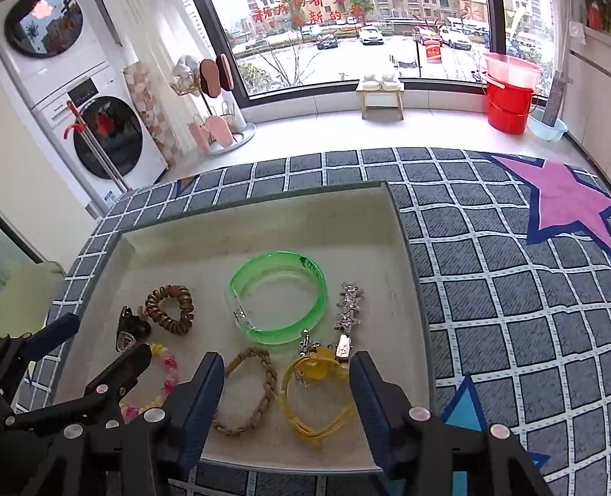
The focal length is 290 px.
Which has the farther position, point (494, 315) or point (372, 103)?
point (372, 103)

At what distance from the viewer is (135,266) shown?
28.4 centimetres

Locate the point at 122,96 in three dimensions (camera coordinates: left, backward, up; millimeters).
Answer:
(1019, -1273, 928)

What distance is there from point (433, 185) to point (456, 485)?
0.858ft

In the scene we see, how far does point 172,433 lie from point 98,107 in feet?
5.555

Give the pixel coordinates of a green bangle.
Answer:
[277,304]

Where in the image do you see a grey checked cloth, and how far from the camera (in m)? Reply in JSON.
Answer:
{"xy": [506, 318], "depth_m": 0.167}

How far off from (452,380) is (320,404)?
0.085 meters

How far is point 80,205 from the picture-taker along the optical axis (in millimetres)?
850

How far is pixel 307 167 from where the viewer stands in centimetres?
33.0

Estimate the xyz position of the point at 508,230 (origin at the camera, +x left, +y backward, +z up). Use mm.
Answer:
(-185, -218, 23)

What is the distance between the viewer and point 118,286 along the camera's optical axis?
0.268 m

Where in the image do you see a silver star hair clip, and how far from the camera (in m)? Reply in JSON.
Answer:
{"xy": [347, 313], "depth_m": 0.189}

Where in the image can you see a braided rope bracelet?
(253, 391)

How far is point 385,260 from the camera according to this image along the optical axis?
0.221 metres

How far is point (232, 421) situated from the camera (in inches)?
6.17

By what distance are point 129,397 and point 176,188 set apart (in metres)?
0.287

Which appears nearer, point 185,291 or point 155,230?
point 185,291

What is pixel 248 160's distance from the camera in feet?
5.012

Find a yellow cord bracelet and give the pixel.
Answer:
[317,403]

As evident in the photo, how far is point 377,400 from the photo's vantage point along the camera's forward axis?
0.263ft
